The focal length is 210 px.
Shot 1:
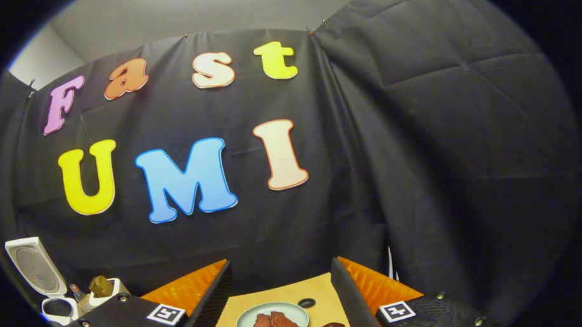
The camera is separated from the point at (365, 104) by 758 millimeters.
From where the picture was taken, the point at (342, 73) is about 858 millimeters away.
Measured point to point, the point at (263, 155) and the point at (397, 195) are 526 millimeters apart.
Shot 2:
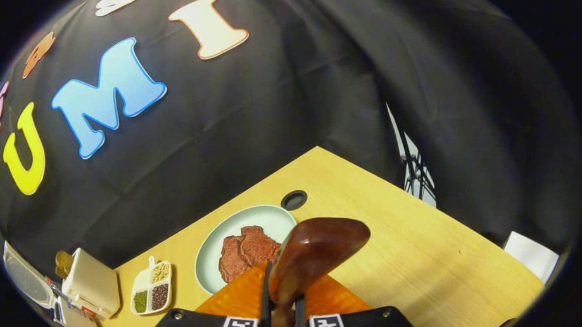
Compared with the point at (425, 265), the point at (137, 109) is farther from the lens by 264 millimeters.
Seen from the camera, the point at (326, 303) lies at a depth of 79 millimeters.
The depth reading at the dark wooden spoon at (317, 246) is 64 millimeters.
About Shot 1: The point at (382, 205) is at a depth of 682 millimeters.
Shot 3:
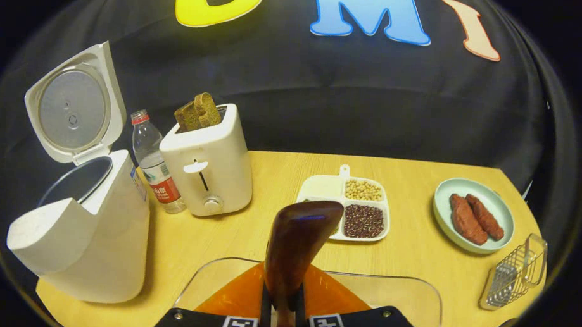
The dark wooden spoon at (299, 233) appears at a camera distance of 72 millimeters.
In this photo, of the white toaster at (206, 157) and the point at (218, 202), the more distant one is the point at (218, 202).
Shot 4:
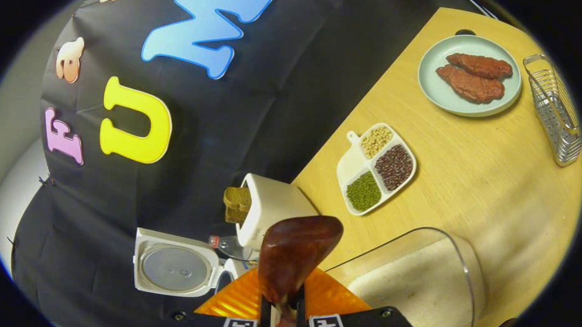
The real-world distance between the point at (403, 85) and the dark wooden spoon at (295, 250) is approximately 455 millimeters.
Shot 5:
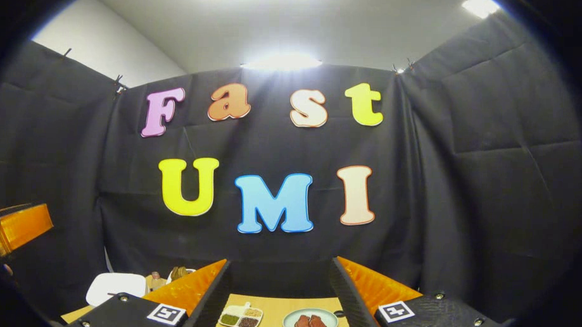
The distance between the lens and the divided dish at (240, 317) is 543 millimeters.
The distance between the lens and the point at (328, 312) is 568 millimeters.
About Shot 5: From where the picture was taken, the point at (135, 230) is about 810 millimeters away.
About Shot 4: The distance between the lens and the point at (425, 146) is 290 millimeters.
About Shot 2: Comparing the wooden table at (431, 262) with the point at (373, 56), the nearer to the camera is the wooden table at (431, 262).
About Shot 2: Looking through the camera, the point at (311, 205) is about 352 millimeters away.
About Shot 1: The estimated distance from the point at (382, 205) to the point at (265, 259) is 498 millimeters.
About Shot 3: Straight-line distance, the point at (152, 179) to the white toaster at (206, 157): 125 millimeters.
